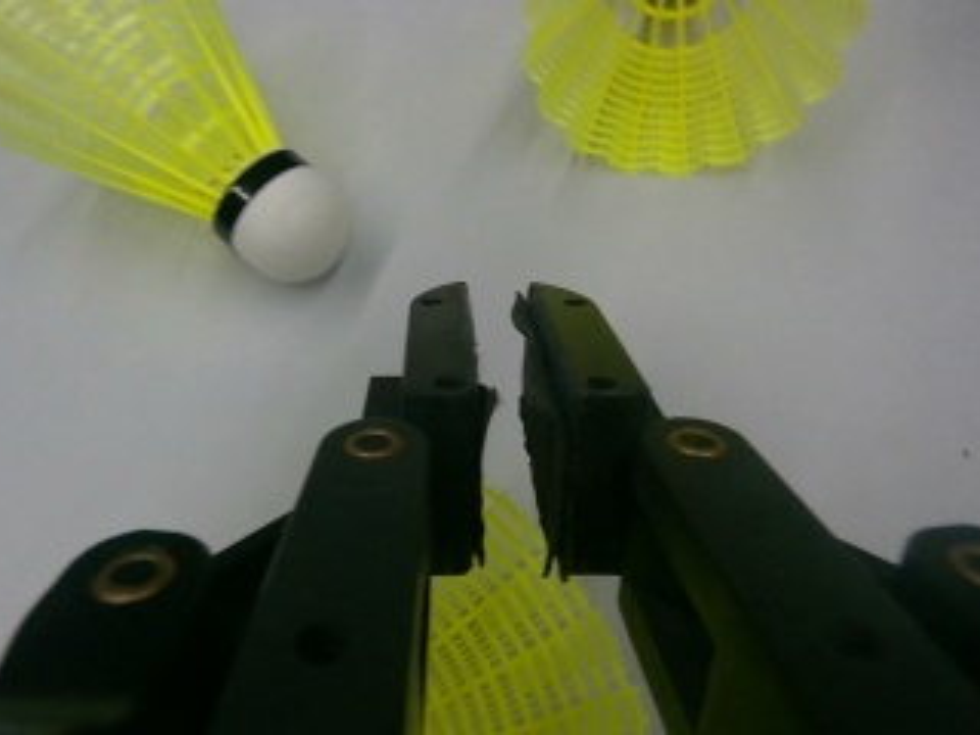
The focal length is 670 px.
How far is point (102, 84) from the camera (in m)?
0.14
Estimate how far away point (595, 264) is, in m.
0.15
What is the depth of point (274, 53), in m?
0.20
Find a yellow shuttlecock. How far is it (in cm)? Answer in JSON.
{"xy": [681, 81], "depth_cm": 16.6}
